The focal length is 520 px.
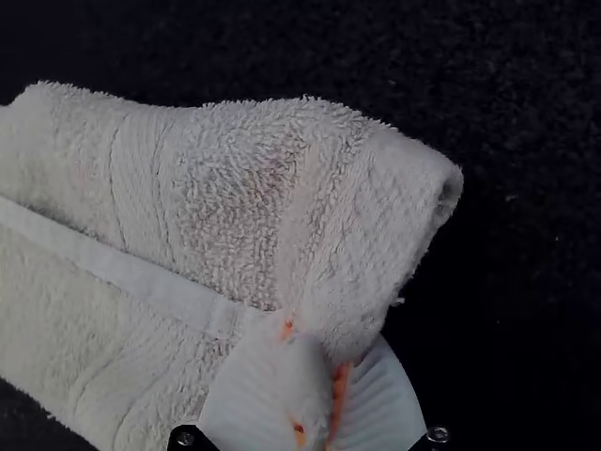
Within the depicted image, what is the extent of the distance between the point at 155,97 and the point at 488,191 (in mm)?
100

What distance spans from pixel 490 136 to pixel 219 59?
77 mm

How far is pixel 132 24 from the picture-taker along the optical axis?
15.6cm

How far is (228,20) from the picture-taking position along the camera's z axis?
0.134 m

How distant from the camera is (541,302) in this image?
9.2 cm

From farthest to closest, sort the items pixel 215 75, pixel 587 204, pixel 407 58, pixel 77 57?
pixel 77 57, pixel 215 75, pixel 407 58, pixel 587 204

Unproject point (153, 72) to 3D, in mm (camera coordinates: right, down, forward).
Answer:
(-48, -50, 147)

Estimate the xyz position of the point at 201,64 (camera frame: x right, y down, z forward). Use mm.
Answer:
(-30, -48, 138)

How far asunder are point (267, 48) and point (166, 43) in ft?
0.130

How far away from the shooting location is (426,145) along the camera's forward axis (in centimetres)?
10.6

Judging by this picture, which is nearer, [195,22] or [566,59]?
[566,59]

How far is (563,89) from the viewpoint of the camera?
9.1 cm

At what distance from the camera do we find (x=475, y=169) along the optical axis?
101 millimetres

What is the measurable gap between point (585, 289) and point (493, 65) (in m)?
0.051

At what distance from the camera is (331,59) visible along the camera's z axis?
118mm

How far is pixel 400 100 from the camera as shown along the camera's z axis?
0.358ft

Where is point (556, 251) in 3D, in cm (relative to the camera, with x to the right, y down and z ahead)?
(4.9, 0.3, 9.2)

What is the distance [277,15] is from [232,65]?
0.73 inches

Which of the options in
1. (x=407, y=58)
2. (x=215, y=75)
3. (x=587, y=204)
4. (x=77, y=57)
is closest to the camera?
(x=587, y=204)

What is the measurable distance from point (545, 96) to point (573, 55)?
0.012 m

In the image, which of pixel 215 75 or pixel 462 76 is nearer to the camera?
pixel 462 76

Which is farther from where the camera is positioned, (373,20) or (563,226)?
(373,20)

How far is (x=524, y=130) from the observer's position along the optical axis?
96 millimetres
